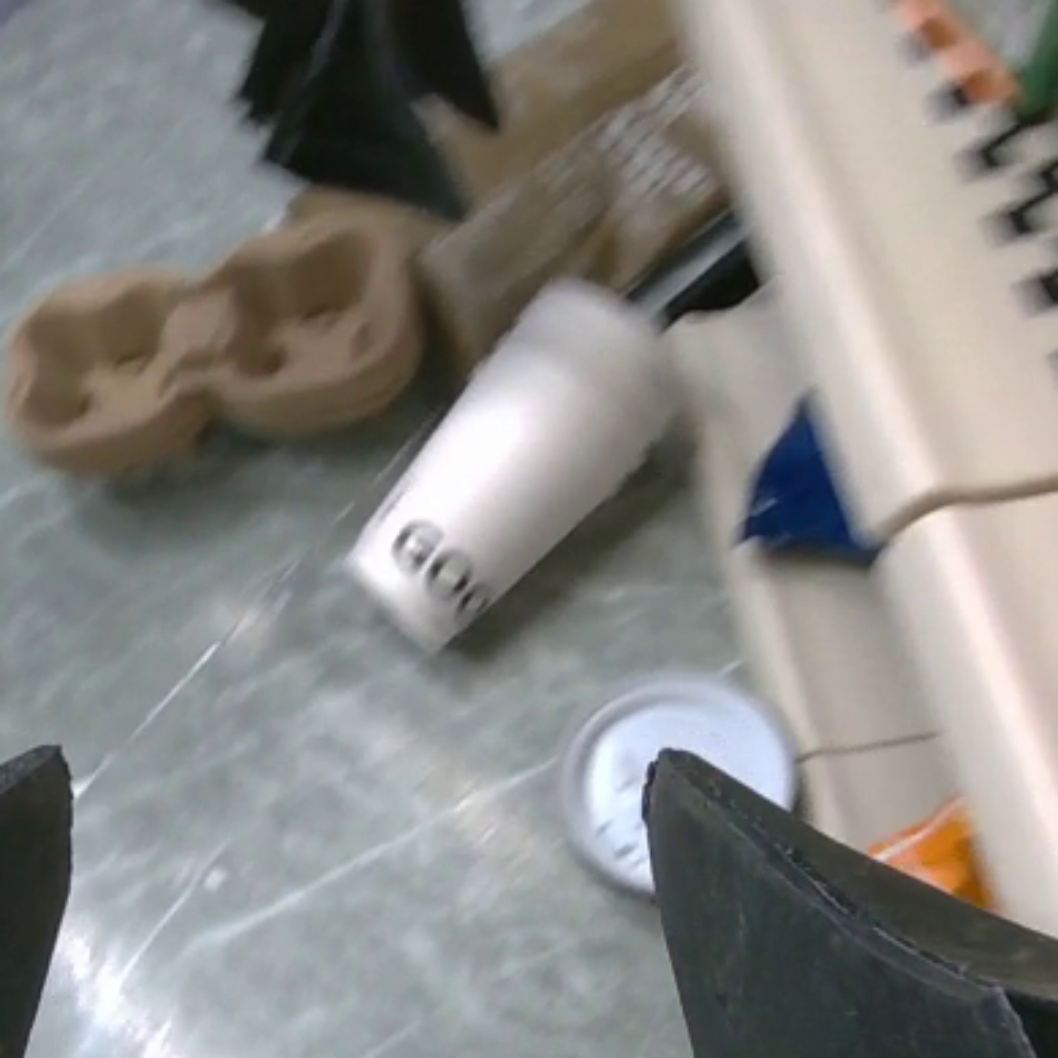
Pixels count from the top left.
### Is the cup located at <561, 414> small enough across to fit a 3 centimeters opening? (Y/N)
N

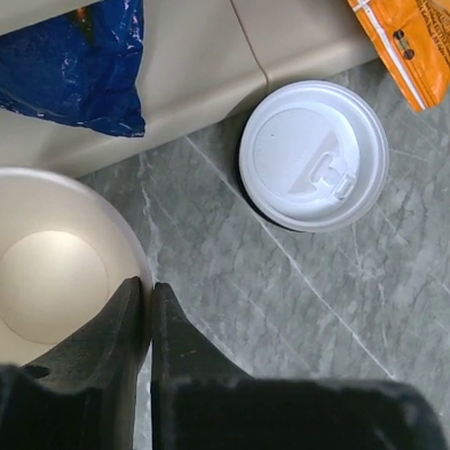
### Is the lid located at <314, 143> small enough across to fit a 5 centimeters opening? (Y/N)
N

